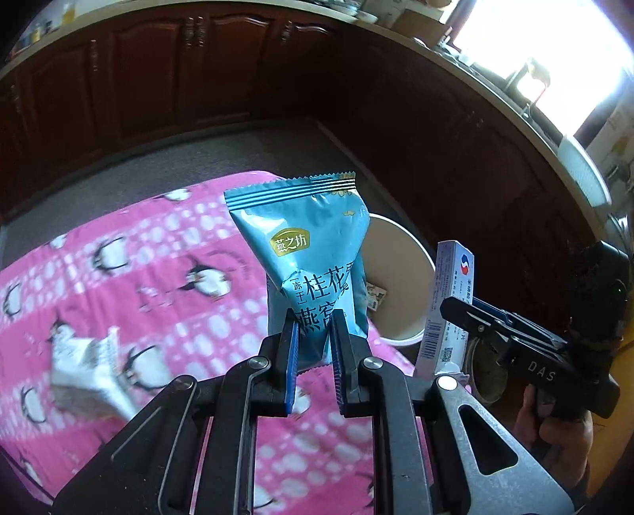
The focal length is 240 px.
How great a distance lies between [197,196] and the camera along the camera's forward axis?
28.3cm

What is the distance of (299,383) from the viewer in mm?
213

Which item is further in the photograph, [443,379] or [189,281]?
[189,281]

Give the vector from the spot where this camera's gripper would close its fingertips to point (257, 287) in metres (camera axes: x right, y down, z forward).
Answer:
(-0.059, -0.005, 0.120)

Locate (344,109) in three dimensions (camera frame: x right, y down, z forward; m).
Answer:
(0.173, -0.842, 1.188)

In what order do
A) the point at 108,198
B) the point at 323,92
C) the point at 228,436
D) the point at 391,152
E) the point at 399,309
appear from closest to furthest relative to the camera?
the point at 228,436
the point at 399,309
the point at 108,198
the point at 391,152
the point at 323,92

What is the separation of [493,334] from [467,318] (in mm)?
26

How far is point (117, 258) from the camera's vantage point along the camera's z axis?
0.690 feet

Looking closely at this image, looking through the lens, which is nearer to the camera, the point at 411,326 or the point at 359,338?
the point at 359,338

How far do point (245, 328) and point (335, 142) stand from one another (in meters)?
1.409

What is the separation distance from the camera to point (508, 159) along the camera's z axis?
0.634m

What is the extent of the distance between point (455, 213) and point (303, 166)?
0.786m

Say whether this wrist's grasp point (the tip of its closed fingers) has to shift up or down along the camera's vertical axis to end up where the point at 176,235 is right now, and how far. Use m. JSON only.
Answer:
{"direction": "up", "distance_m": 0.062}

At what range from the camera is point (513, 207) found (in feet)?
2.266

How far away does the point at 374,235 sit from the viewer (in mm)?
524

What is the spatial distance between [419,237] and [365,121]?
2.197 feet

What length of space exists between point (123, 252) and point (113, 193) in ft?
3.076

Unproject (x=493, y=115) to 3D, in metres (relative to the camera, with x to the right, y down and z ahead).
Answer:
(0.662, -0.533, 0.600)

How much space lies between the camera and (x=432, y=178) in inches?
37.87

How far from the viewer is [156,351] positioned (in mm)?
185

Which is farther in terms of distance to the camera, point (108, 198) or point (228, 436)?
point (108, 198)

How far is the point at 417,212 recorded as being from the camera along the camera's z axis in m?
1.103

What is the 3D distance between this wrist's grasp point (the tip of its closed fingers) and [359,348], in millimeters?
45

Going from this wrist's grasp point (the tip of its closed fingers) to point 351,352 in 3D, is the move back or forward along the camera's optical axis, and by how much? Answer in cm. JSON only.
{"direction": "back", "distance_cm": 4.6}

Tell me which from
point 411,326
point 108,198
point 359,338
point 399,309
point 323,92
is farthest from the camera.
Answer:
point 323,92

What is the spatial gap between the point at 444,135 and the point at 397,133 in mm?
256

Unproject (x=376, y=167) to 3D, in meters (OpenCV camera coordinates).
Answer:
(0.329, -0.489, 1.208)
